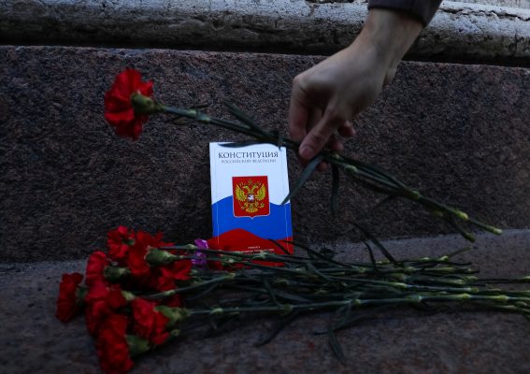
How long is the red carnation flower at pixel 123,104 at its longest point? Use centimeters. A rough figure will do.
8 centimeters.
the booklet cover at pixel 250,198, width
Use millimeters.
144 millimeters.
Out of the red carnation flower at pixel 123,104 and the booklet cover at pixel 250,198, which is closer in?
The red carnation flower.
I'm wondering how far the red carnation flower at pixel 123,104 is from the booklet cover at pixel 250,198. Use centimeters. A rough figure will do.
57 centimeters.
